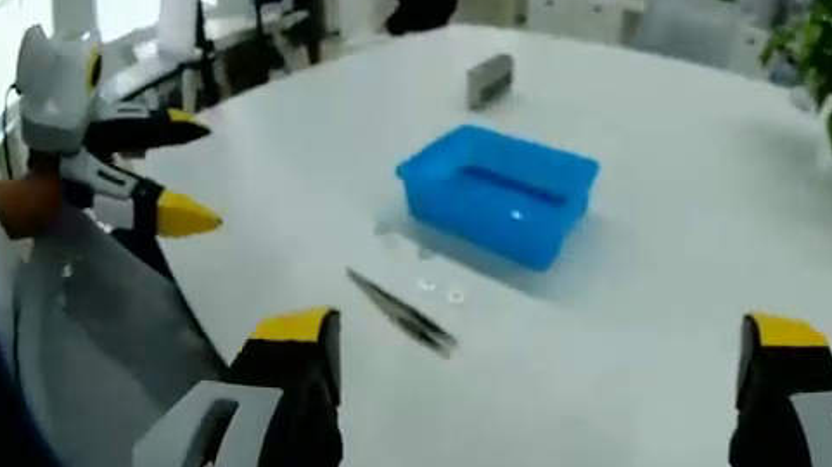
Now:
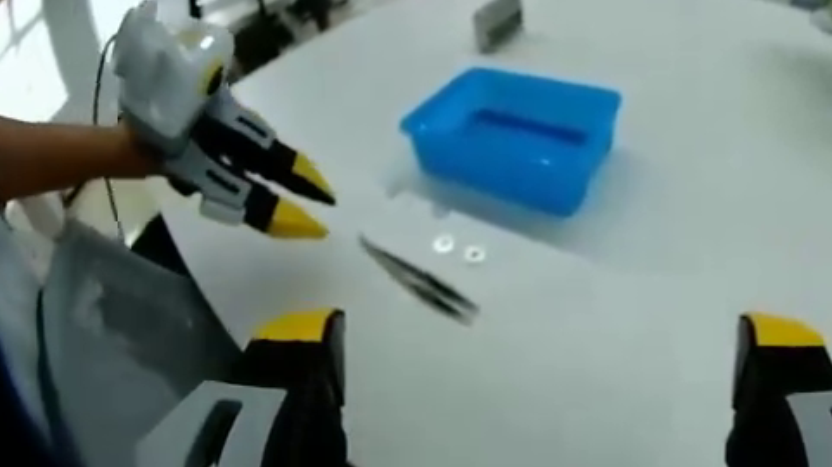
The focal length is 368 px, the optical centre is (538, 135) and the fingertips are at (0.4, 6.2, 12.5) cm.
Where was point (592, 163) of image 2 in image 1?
[568, 224]
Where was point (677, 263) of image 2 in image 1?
[641, 318]
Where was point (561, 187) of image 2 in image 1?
[538, 244]
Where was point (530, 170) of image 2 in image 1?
[510, 224]
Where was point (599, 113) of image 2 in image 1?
[578, 179]
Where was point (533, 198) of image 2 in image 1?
[512, 250]
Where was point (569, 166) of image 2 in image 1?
[547, 225]
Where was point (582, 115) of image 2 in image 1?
[562, 179]
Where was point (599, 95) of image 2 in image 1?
[579, 163]
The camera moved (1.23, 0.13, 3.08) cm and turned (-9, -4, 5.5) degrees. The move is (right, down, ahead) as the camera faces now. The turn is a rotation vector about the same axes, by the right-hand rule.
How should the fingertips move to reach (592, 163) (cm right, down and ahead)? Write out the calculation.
In image 1: (568, 224)
Lens distortion: small
With the camera's turn undone = (568, 224) rotated by (9, 4, -5.5) degrees = (599, 161)
Shift in x = 599 − 592 = 7 px, too small to triangulate
Estimated depth ≈ 27.3 cm
Right of the camera = (x − centre x) × depth ÷ focal length = (592 − 538) × 27.3 ÷ 368 = 4.0 cm
Down from the camera = (y − centre y) × depth ÷ focal length = (163 − 135) × 27.3 ÷ 368 = 2.1 cm
From the fingertips = (right, down, depth) − fingertips = (4.0, 2.1, 27.3) − (0.4, 6.2, 12.5) = (3.6, -4.1, 14.8) cm
Is that point where the fingertips would close? no
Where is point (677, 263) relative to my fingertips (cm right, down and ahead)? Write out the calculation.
In image 1: (641, 318)
Lens distortion: too large to triangulate
Estimated depth ≈ 24.0 cm
Right of the camera ≈ 10.0 cm
Down from the camera ≈ 9.2 cm
From the fingertips = (right, down, depth) − fingertips = (10.0, 9.2, 24.0) − (0.4, 6.2, 12.5) = (9.6, 3.0, 11.5) cm
Is that point where the fingertips would close? no
